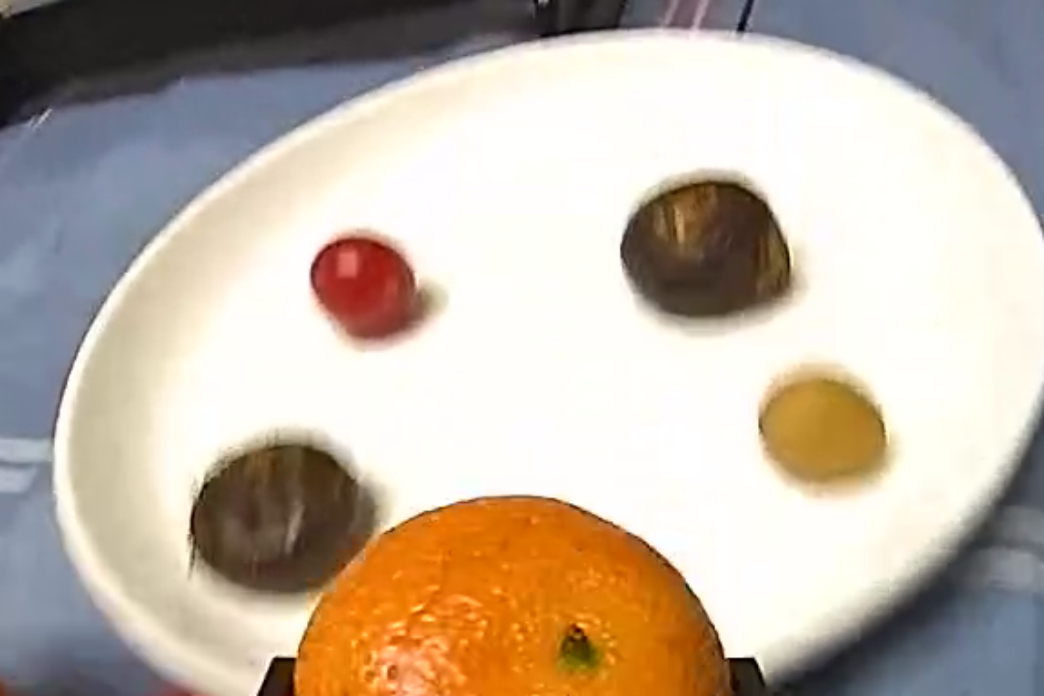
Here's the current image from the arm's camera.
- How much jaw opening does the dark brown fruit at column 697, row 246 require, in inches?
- Approx. 1.6 in.
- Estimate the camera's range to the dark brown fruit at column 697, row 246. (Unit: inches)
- Approx. 11.0 in.
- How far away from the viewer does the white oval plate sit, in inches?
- Approx. 14.1 in.
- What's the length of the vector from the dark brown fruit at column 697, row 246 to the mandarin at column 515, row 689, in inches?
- Approx. 7.9 in.
